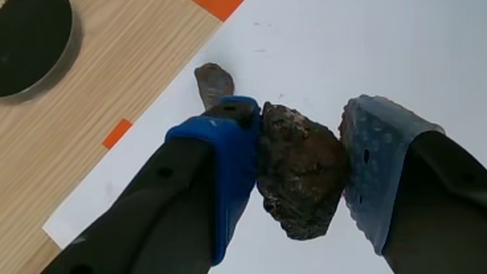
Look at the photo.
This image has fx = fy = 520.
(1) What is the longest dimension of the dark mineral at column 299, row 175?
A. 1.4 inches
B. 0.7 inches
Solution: A
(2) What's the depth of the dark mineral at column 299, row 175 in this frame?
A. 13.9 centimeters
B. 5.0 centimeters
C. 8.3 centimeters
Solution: A
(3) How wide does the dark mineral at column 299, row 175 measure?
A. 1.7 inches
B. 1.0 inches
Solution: B
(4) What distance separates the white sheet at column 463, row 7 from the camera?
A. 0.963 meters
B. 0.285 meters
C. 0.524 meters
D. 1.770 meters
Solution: B
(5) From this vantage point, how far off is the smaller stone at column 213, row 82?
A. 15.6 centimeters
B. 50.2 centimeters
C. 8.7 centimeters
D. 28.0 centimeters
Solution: D
